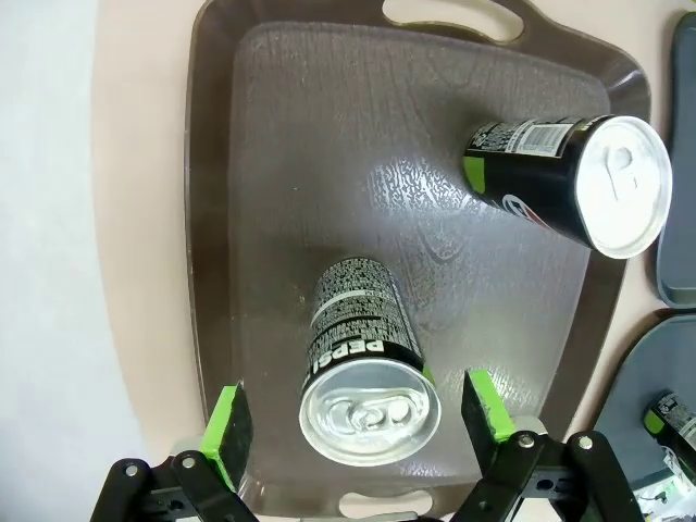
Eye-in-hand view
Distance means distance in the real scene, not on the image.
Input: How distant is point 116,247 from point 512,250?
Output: 26.2 cm.
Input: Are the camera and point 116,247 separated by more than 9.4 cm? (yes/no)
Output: Yes.
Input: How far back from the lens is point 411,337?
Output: 15.8 cm.
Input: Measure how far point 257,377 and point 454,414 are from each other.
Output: 15.5 cm.
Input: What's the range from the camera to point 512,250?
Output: 24.5 cm.
